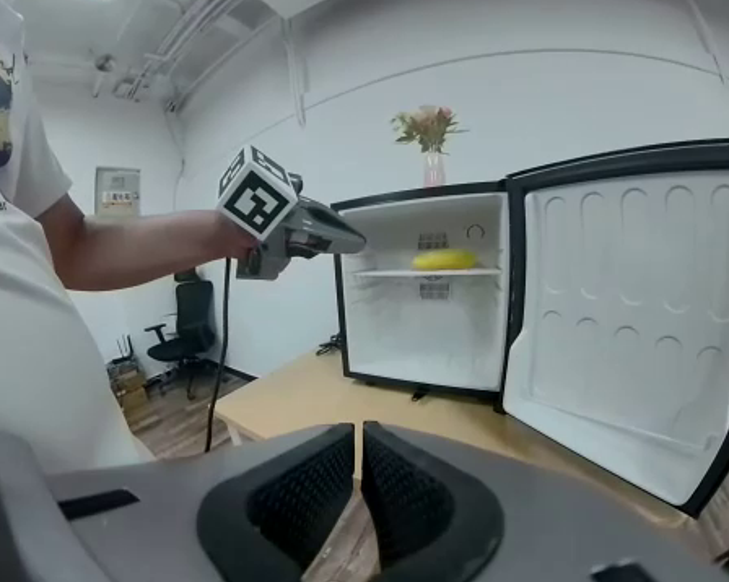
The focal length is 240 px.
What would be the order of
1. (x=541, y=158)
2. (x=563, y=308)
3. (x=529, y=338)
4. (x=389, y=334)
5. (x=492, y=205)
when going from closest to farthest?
(x=563, y=308)
(x=529, y=338)
(x=492, y=205)
(x=389, y=334)
(x=541, y=158)

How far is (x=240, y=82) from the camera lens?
168.0cm

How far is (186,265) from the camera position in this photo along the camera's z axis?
278 mm

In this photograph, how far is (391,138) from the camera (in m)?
1.23

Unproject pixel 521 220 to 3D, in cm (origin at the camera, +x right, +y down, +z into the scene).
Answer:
(26.4, -12.0, 36.9)

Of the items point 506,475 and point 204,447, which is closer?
point 506,475

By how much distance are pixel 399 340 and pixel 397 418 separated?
12.25 inches

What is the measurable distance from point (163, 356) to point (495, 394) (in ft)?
8.13

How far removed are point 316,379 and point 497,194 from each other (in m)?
0.65

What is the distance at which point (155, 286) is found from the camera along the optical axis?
2.07 metres

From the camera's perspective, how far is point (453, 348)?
27.86 inches

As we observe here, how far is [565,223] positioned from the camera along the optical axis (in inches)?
12.02

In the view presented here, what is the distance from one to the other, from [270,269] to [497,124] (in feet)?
4.22

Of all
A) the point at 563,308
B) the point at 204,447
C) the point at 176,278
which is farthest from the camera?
the point at 176,278

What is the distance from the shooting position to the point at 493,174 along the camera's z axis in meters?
1.04

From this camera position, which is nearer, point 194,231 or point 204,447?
point 194,231

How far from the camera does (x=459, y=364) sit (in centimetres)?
61.6

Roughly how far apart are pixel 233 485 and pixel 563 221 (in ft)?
1.48

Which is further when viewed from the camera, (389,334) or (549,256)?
(389,334)

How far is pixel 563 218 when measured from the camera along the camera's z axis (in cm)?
30.6

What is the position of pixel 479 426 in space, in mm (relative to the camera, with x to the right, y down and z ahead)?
(237, 277, 440)

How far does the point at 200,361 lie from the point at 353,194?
7.576 ft

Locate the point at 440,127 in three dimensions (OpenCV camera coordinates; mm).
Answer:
(206, -444, 586)
